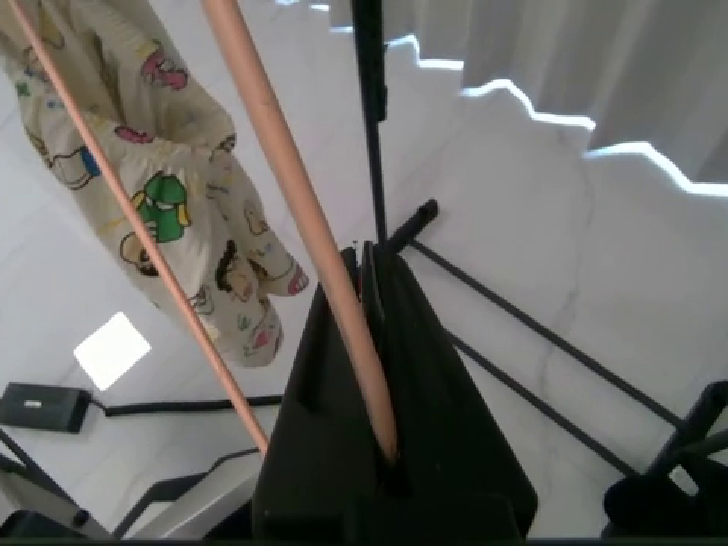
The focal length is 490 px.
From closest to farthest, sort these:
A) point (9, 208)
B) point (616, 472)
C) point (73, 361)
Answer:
point (616, 472)
point (73, 361)
point (9, 208)

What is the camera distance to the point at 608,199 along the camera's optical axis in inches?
50.13

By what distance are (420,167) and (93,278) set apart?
37.20 inches

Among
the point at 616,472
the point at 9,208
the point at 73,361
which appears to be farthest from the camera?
the point at 9,208

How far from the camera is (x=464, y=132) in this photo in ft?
4.653

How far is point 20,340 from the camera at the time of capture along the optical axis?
3.831 feet

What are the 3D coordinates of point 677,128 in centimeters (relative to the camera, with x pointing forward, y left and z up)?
(119.8, -72.8, 33.8)

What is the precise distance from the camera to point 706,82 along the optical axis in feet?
3.552

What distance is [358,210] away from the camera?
1321 mm

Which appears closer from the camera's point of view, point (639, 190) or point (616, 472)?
point (616, 472)

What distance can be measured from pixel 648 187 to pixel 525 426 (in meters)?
0.694

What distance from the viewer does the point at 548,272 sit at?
1195mm

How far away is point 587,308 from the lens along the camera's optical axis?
114.4 centimetres

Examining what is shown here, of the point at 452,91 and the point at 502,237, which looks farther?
the point at 452,91

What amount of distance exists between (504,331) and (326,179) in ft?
2.061

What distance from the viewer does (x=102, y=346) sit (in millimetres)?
1157

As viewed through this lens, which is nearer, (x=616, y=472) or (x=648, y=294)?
(x=616, y=472)

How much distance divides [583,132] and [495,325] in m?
0.608

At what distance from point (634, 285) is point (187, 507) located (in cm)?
103.8

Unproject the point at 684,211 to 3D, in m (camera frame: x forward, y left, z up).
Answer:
(1.234, -0.766, 0.147)

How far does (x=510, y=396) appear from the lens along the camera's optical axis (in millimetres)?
1063

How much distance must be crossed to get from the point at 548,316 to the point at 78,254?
4.050 feet

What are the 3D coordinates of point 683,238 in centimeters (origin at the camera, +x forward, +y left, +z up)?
(120.2, -74.2, 8.0)
